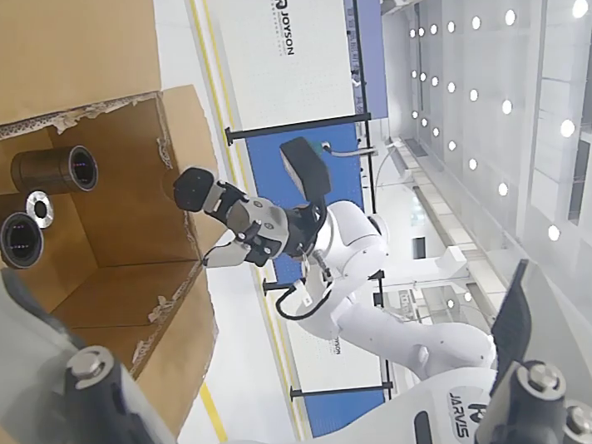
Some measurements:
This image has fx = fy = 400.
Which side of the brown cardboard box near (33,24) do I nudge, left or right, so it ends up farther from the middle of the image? right
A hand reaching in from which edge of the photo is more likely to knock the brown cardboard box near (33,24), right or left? left
